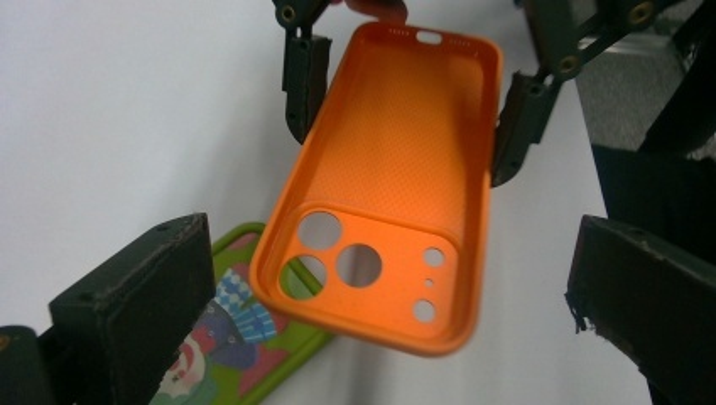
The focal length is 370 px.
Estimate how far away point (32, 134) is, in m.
0.23
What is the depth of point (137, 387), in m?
0.06
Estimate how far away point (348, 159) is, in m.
0.16
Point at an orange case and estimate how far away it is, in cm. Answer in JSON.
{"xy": [390, 171], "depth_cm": 15.3}
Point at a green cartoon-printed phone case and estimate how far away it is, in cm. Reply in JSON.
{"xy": [247, 346], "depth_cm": 16.7}
